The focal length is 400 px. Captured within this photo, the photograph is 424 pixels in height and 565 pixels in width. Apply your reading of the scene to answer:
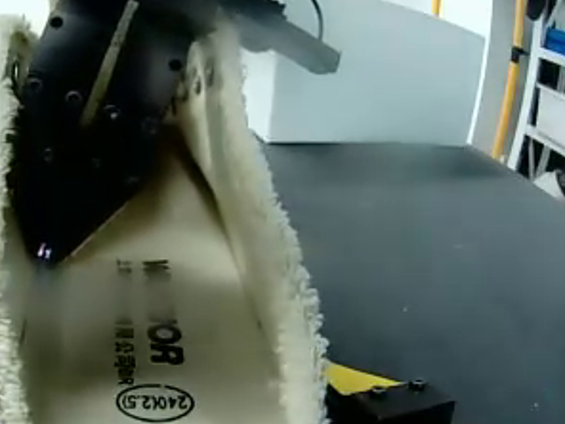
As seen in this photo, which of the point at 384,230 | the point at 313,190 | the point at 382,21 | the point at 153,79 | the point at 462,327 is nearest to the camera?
the point at 153,79

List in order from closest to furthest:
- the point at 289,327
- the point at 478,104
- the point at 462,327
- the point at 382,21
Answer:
the point at 289,327 < the point at 462,327 < the point at 382,21 < the point at 478,104

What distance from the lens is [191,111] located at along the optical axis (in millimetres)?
118

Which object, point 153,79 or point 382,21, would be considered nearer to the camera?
point 153,79

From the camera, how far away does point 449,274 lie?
204 mm

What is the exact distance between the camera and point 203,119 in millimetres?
113

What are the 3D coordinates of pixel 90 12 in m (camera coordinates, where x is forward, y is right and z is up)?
(0.095, -0.050, 0.058)

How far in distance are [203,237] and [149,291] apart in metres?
0.022

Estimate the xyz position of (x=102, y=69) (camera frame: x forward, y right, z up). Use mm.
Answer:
(101, -49, 41)

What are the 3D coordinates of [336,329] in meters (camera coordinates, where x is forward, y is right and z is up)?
(0.153, 0.023, -0.045)

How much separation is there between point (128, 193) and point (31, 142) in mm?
33

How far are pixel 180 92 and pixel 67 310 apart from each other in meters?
0.074

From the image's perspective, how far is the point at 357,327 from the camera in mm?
156

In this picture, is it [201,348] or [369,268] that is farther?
[369,268]

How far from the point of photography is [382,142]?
1.317ft

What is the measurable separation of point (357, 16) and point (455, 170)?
16.8 cm

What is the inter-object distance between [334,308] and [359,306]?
0.48 inches

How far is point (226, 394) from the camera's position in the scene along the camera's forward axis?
86 millimetres

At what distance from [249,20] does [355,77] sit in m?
0.251

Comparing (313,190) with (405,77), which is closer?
(313,190)

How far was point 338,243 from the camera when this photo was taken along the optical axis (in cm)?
21.2

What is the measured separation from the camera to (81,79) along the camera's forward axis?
0.099 m

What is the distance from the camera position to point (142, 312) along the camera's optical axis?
102mm
